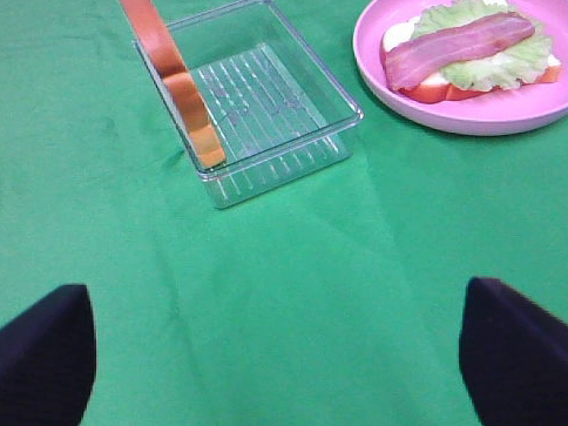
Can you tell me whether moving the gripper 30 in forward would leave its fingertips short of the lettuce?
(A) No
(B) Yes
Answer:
A
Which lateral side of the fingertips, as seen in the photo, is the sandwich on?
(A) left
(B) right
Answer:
B
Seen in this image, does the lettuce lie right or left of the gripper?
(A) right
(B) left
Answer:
A
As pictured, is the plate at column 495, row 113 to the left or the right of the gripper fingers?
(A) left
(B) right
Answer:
B
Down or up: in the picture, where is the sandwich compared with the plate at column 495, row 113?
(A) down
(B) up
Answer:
B
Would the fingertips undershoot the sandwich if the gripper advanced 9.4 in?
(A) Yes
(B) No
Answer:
A
